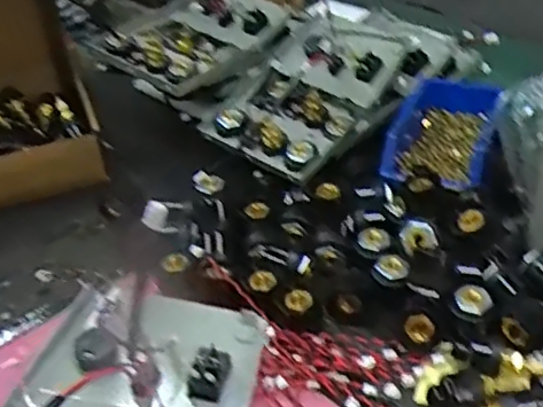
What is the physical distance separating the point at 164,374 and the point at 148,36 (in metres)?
0.537

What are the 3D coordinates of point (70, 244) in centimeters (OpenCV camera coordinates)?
(-19.8, 4.1, 71.8)

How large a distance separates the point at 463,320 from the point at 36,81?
2.577 feet

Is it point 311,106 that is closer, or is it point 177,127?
point 311,106

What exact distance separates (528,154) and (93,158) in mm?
452

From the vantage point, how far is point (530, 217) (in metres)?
0.599

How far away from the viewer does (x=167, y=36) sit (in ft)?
3.031

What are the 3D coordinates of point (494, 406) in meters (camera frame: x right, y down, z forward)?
(0.155, 0.142, 0.479)

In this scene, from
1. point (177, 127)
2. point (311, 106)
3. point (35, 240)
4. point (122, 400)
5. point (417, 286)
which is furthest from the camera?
point (177, 127)

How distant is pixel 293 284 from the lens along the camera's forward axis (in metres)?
0.591

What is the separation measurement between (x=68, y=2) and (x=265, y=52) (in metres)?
0.432

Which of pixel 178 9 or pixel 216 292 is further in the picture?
pixel 178 9

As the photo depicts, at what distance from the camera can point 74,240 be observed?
71.8 cm

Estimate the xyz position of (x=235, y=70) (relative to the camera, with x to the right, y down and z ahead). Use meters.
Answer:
(-0.044, -0.169, 0.896)

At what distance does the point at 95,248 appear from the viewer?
2.383ft

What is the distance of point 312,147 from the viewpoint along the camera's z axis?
2.496ft

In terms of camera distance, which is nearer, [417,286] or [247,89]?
[417,286]

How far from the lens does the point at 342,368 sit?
0.531 metres

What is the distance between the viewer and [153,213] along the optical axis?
1.319 feet

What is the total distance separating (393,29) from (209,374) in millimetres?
595

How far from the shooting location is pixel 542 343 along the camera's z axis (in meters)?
0.529

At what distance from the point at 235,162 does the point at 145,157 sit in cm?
22.8

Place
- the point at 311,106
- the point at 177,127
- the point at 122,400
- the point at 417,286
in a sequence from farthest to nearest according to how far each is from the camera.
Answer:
the point at 177,127 → the point at 311,106 → the point at 417,286 → the point at 122,400
